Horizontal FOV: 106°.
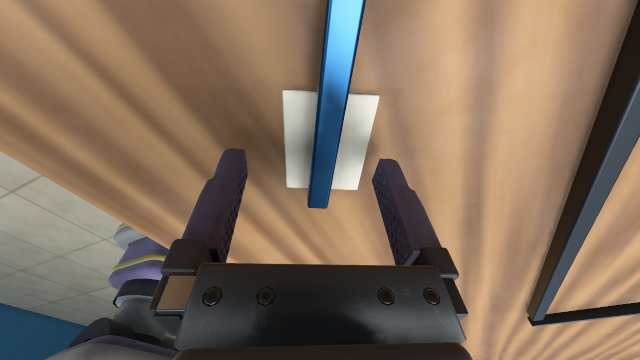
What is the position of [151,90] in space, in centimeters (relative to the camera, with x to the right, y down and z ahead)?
(-8.5, -4.5, 12.4)

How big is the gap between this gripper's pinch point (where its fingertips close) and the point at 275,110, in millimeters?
36

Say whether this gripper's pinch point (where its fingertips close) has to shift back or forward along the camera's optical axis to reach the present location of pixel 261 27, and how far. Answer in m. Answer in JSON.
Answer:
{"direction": "back", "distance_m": 0.025}

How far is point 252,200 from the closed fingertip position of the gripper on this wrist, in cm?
7.4

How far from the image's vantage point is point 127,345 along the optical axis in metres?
0.366

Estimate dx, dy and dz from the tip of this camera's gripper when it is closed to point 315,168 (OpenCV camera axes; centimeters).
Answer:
(0.1, 0.1, 0.9)

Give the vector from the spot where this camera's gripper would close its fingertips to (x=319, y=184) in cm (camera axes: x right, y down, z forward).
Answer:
(0.3, 1.0, 1.8)

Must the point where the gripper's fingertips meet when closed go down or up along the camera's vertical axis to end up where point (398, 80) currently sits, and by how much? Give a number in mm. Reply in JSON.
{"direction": "up", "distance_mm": 42}

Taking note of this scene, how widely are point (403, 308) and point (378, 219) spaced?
13.9 cm

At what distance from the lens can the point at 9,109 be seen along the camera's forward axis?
0.130m

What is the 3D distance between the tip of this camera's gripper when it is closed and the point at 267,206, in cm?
7.3

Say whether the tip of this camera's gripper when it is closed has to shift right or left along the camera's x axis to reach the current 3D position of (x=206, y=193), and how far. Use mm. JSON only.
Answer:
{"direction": "left", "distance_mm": 41}

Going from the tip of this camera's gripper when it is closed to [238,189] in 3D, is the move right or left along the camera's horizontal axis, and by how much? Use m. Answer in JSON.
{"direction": "left", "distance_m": 0.032}

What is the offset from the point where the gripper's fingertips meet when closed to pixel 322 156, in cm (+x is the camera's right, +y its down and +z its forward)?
(0.5, -0.5, 0.3)

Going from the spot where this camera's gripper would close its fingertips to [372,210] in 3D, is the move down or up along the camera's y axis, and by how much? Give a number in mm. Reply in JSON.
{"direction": "down", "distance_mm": 32}

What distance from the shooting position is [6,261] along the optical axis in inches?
70.72

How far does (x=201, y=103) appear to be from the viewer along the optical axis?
12.9 centimetres

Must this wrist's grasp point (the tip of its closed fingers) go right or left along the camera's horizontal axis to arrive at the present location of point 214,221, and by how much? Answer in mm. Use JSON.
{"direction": "left", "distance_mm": 34}

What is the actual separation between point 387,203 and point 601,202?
0.551 feet

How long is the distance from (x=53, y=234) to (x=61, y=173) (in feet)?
6.916
